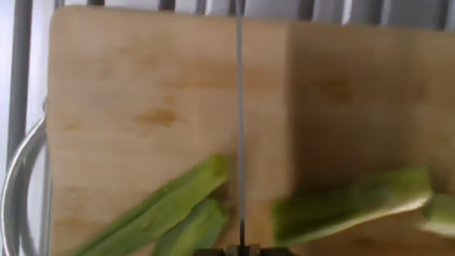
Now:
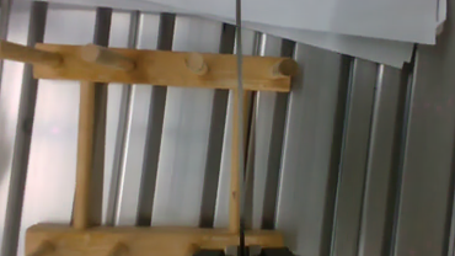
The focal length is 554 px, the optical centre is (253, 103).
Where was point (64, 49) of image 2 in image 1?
out of view
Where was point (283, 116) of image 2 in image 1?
out of view
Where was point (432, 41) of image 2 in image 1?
out of view
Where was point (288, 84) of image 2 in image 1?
out of view
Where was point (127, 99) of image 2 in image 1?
out of view
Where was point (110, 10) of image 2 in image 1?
out of view
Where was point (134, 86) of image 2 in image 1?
out of view
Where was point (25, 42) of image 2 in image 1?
out of view
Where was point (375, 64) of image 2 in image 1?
out of view
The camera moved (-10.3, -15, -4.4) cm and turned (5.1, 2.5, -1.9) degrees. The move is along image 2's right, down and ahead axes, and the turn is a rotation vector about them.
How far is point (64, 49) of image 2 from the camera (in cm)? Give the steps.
Match in image 1: out of view, so can't triangulate
Estimated depth ~ 33.2 cm
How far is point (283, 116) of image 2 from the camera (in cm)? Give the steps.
Match in image 1: out of view, so can't triangulate
Estimated depth ~ 35.5 cm
